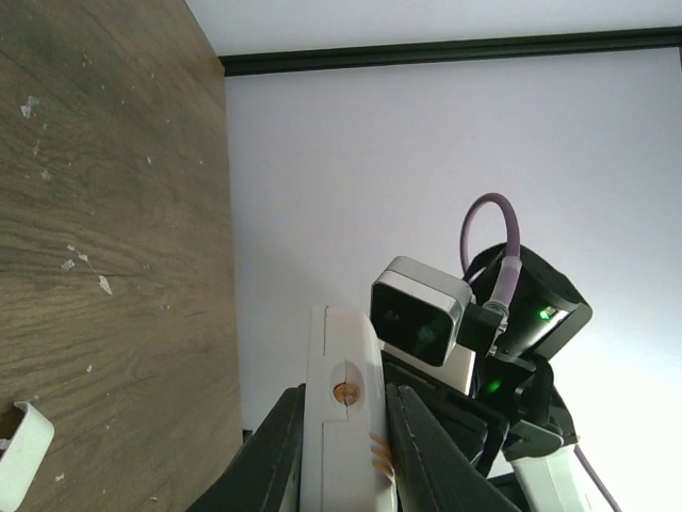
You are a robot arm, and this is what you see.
<question>So how far away from us is the spot at (298, 252) in this picture? No need to be exact.</question>
<answer>32 inches.</answer>
<question>As seen in the photo, which lies farther from the camera: the spot at (179, 97) or the spot at (72, 80)?</question>
<answer>The spot at (179, 97).</answer>
<question>distance camera the spot at (171, 442)
No need to be exact.</question>
<answer>18 inches.</answer>
<question>The spot at (371, 436) or the spot at (205, 488): which one is nearer the camera?</question>
<answer>The spot at (371, 436).</answer>
